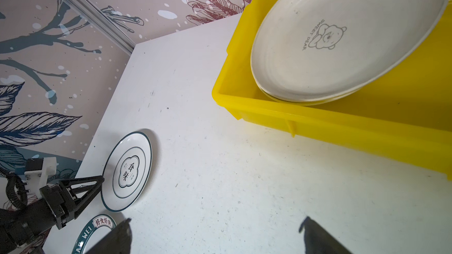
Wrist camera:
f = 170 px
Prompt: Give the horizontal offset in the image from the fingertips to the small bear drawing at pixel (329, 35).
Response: Right: 5.7 inches.

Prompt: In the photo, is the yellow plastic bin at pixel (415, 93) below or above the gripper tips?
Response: Above.

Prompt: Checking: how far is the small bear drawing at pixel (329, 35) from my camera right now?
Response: 8.8 inches.

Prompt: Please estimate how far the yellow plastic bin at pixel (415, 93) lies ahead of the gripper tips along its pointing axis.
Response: 5.7 inches.

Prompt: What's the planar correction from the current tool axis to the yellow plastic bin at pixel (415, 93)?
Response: Right: 9.6 inches, up: 1.2 inches.

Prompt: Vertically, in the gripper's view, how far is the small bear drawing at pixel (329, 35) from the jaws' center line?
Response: Up: 3.5 inches.

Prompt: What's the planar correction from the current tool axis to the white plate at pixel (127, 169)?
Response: Left: 9.0 inches, down: 7.7 inches.

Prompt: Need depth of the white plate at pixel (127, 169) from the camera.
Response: 17.4 inches.

